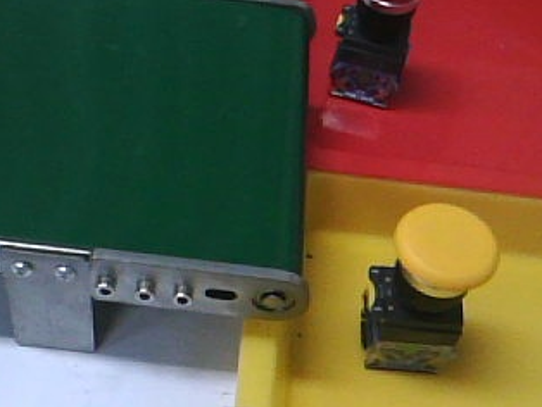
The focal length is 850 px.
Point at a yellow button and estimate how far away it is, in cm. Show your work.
Location: (447, 252)
Endpoints: (425, 205), (467, 290)
Size in the image = sqrt((467 - 425)**2 + (290 - 205)**2) = 95 px
Actual size ~ 3.6 cm
Depth = focal length * actual size / size in the image = 850 * 3.6 / 95 = 32.2 cm
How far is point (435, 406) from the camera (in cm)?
35.5
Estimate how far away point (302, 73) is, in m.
0.37
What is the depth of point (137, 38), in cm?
37.3
